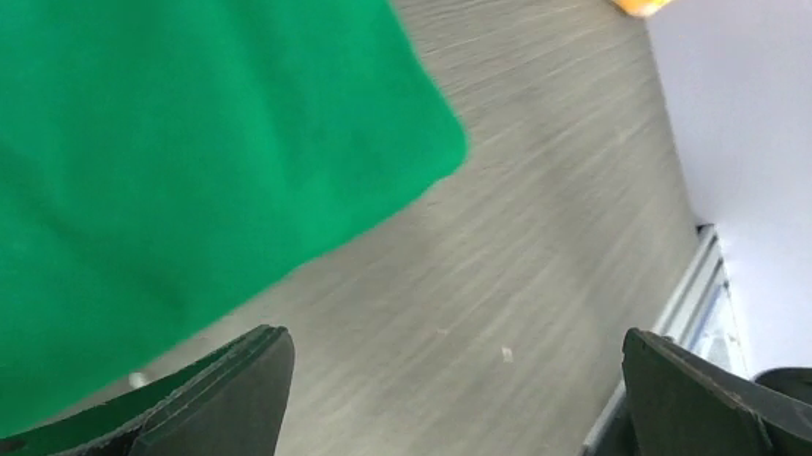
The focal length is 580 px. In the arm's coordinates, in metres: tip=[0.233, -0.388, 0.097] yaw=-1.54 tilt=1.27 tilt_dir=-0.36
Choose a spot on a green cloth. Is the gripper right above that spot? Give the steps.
Green cloth: pixel (223, 108)
Where the gripper would land: (271, 355)
Error right in the image ~ -0.041 m
Error up in the image ~ 0.067 m
Image right, in the arm's axes = (cos(yaw), sin(yaw)) = (cos(-1.54), sin(-1.54)) = (0.031, -1.000)
Image up, in the arm's axes = (-sin(yaw), cos(yaw)) = (1.000, 0.031)
Move = error right * image right + error up * image up = -0.041 * (0.031, -1.000) + 0.067 * (1.000, 0.031) = (0.066, 0.043) m
Goal = tip + move = (0.233, -0.388) + (0.066, 0.043) = (0.299, -0.345) m
Distance to move = sqrt(0.066**2 + 0.043**2) = 0.079 m
Lined up (within 0.02 m)? 0.079 >= 0.02, so no
